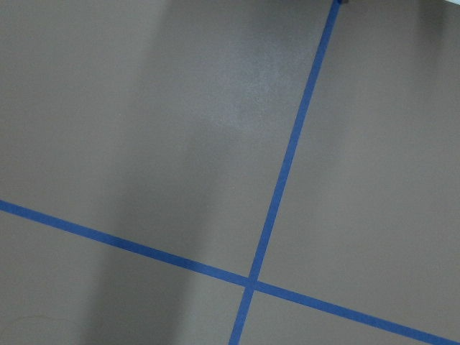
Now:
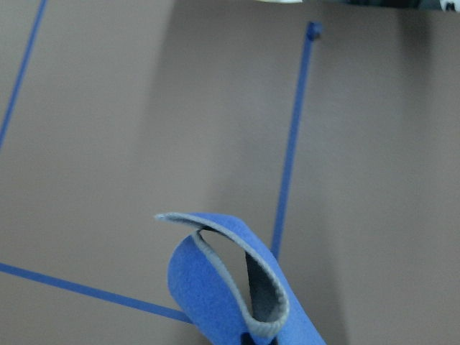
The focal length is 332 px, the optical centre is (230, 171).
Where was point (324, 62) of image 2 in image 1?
[348, 25]
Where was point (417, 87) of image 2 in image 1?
[426, 68]
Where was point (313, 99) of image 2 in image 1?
[334, 61]
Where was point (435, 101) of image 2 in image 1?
[438, 84]
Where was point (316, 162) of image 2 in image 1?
[329, 124]
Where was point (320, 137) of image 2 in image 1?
[335, 100]
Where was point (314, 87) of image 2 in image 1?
[336, 48]
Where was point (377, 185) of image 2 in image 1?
[380, 154]
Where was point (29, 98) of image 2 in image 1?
out of view
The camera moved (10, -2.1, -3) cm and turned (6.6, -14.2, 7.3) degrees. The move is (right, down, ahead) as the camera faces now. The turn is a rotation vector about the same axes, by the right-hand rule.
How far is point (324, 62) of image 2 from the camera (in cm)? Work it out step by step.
Match in image 1: (348, 25)
Lens distortion: small
Corrected for the turn = (348, 25) rotated by (-6.6, 14.2, -7.3) degrees = (423, 34)
Parallax in x = 423 - 324 = 99 px
Pixels from centre = 423 - 230 = 193 px
Depth = (focal length * move right - pixels from centre * move ahead) / parallax = (332 * 10 - 193 * (-3)) / 99 = (3320 - (-579)) / 99 = 3899 / 99 = 39.4 cm
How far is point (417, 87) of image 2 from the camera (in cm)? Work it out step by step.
Match in image 1: (426, 68)
Lens distortion: small
Corrected for the turn = (426, 68) rotated by (-6.6, 14.2, -7.3) degrees = (532, 59)
Parallax in x = 532 - 417 = 115 px
Pixels from centre = 532 - 230 = 302 px
Depth = (focal length * move right - pixels from centre * move ahead) / parallax = (332 * 10 - 302 * (-3)) / 115 = (3320 - (-906)) / 115 = 4226 / 115 = 36.7 cm
